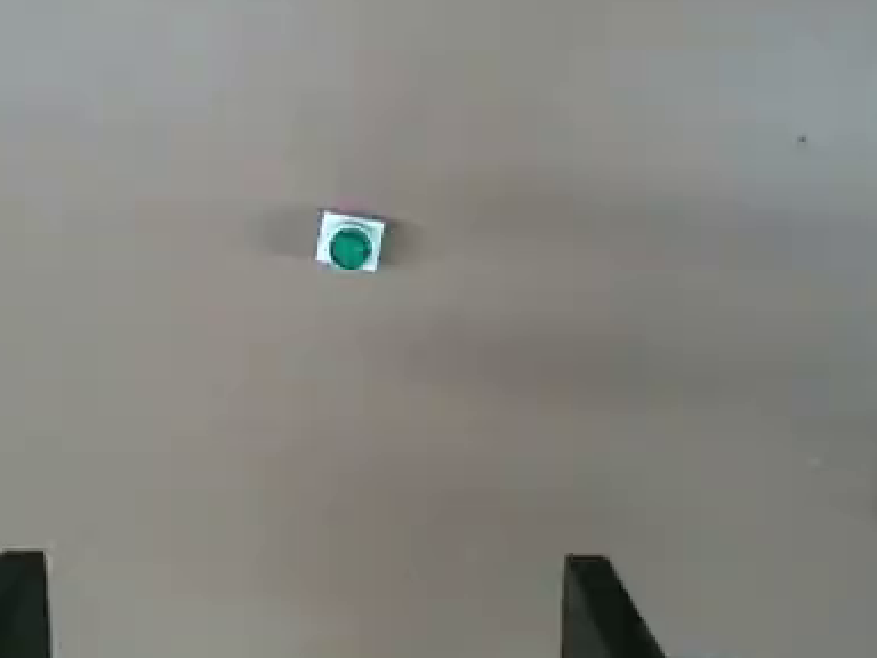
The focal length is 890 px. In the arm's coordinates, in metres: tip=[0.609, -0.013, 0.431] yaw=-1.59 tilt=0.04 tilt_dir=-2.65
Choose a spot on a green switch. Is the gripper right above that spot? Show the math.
Green switch: at (348, 247)
Where the gripper would land: (340, 270)
Gap right in the image ≈ 0.005 m
Gap up in the image ≈ 0.012 m
Image right, in the arm's axes = (cos(yaw), sin(yaw)) = (cos(-1.59), sin(-1.59)) = (-0.019, -1.000)
Image up, in the arm's axes = (-sin(yaw), cos(yaw)) = (1.000, -0.019)
Move = gap right · image right + gap up · image up = 0.005 · (-0.019, -1.000) + 0.012 · (1.000, -0.019) = (0.012, -0.005) m
Target = tip + move = (0.609, -0.013) + (0.012, -0.005) = (0.621, -0.018) m
Distance to move = √(0.012² + (-0.005)²) = 0.013 m
Lined up (within 0.02 m)? 0.013 < 0.02, so yes
